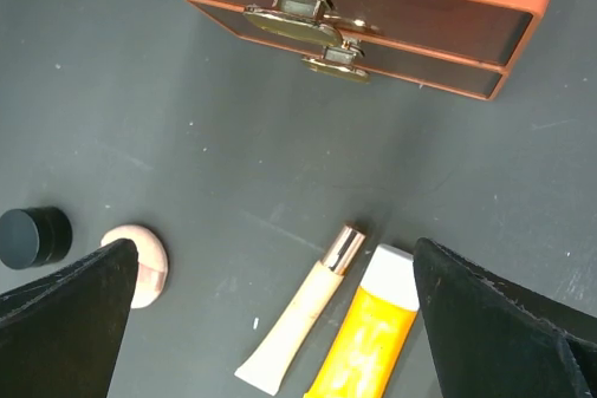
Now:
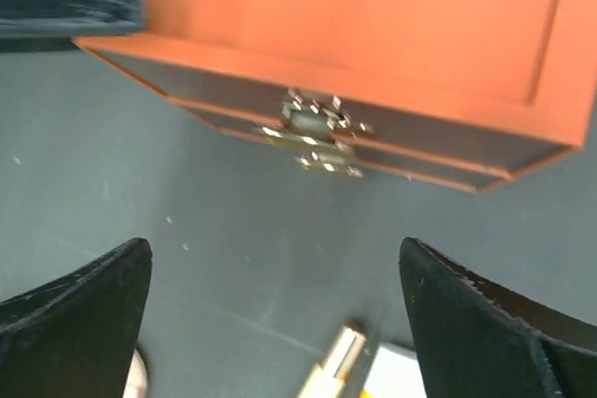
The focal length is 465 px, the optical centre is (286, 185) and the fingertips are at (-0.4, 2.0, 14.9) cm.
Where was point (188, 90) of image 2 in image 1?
out of view
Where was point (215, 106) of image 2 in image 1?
[222, 3]
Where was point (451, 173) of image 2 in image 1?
[452, 72]
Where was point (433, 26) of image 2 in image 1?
out of view
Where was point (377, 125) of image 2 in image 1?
[370, 14]
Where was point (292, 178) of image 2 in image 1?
[302, 83]
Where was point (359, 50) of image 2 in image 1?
out of view
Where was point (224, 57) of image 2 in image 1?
out of view
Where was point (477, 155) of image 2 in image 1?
[471, 49]
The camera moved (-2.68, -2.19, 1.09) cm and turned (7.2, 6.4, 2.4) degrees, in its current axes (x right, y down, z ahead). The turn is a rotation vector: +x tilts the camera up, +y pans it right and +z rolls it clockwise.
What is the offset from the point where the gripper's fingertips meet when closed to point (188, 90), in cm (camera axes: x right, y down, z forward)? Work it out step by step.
Match in image 1: out of view, so can't triangulate
Depth ≈ 18.8 cm
Right of the camera = (x − centre x) × depth / focal length = (188 − 286) × 18.8 / 465 = -4.0 cm
Down from the camera = (y − centre y) × depth / focal length = (90 − 185) × 18.8 / 465 = -3.8 cm
Offset = (right, down, depth) − fingertips = (-4.0, -3.8, 18.8) − (-0.4, 2.0, 14.9) = (-3.6, -5.8, 3.9) cm
Would closing now pinch that exact spot? no
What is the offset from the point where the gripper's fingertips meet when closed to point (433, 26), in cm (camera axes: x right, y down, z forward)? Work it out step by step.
Match in image 1: out of view, so can't triangulate
Depth ≈ 13.7 cm
Right of the camera = (x − centre x) × depth / focal length = (433 − 286) × 13.7 / 465 = 4.3 cm
Down from the camera = (y − centre y) × depth / focal length = (26 − 185) × 13.7 / 465 = -4.7 cm
Offset = (right, down, depth) − fingertips = (4.3, -4.7, 13.7) − (-0.4, 2.0, 14.9) = (4.7, -6.7, -1.2) cm
Would closing now pinch that exact spot? no
